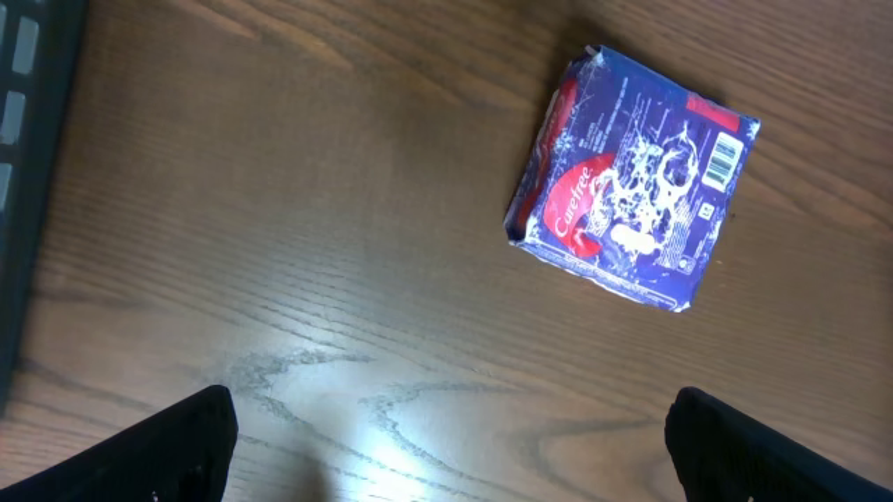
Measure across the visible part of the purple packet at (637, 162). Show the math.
Actual size: about 12.6 cm
Opposite edges: (590, 279), (671, 80)
Size in pixels = sqrt((671 - 590)^2 + (279 - 80)^2) = 215 px
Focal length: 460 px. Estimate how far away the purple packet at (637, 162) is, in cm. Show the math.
Distance from the camera = focal length * actual size / size in pixels = 460 * 12.6 / 215 = 27.0 cm
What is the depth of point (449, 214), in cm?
31.0
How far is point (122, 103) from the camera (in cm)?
27.7
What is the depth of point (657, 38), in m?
0.31
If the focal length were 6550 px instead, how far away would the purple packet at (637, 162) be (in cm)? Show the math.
Distance from the camera = focal length * actual size / size in pixels = 6550 * 12.6 / 215 = 383.9 cm
